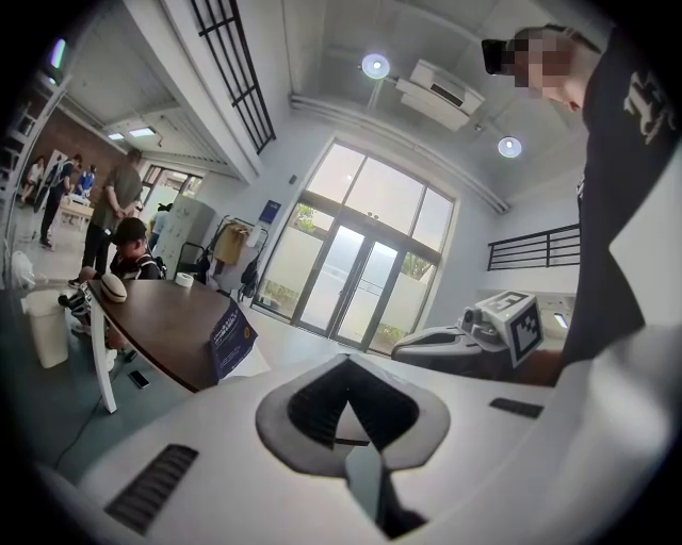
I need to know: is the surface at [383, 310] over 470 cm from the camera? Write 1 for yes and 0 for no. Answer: 0
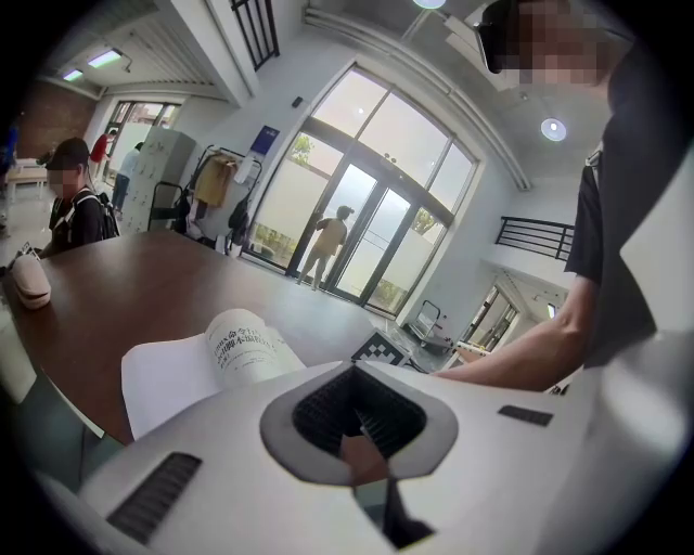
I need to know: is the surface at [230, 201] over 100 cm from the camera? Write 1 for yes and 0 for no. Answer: 1
